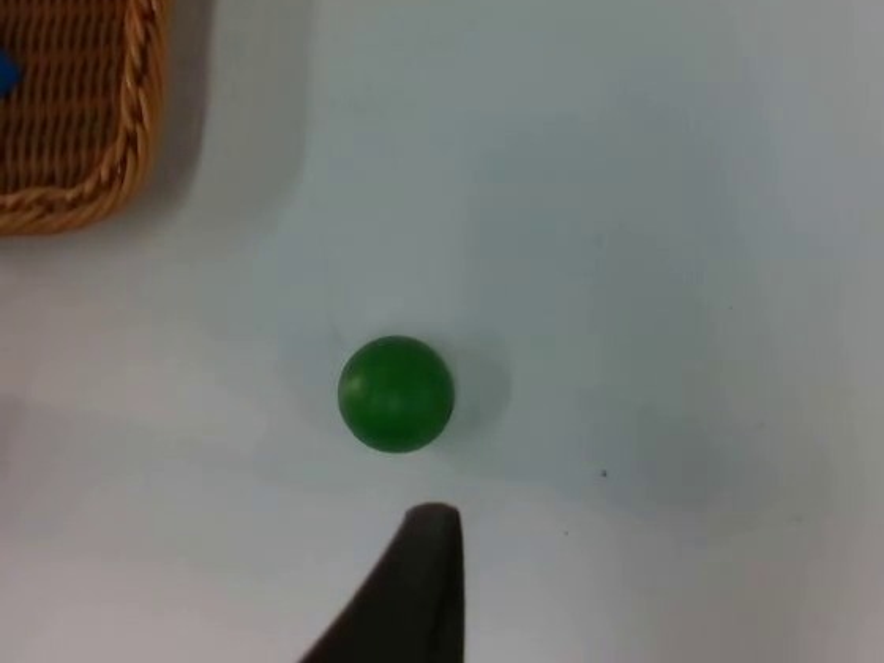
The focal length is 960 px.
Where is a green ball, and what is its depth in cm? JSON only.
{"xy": [395, 387], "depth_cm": 34.7}
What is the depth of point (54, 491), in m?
0.380
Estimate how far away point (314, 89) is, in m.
0.431
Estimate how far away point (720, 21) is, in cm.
42.9
